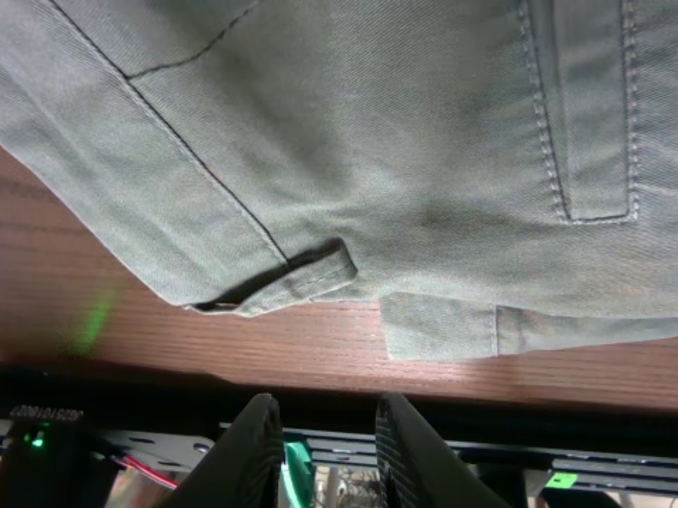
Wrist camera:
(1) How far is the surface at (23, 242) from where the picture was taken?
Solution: 16.9 cm.
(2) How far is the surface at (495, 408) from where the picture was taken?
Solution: 23.2 cm.
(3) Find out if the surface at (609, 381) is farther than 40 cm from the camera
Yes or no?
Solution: No.
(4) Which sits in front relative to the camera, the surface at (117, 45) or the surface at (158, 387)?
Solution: The surface at (117, 45).
